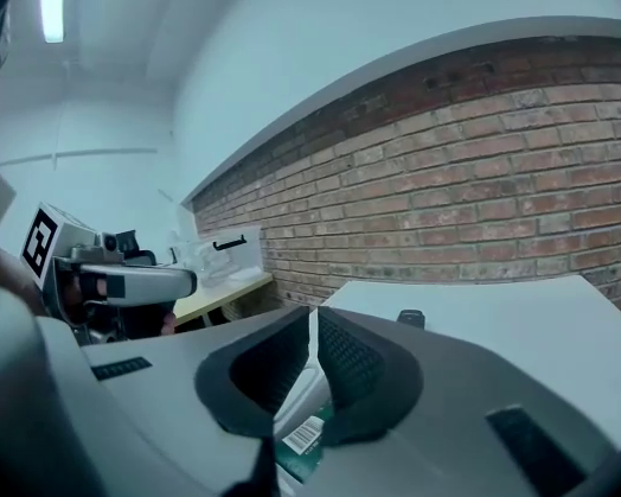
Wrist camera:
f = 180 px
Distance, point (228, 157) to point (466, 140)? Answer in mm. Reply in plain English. Straight-line distance, point (228, 157) to point (466, 140): 1051 mm.
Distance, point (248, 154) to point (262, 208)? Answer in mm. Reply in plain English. Straight-line distance, point (248, 154) to point (262, 208): 344 mm.
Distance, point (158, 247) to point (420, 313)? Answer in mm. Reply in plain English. Straight-line distance, point (158, 247) to point (420, 313): 2394 mm.
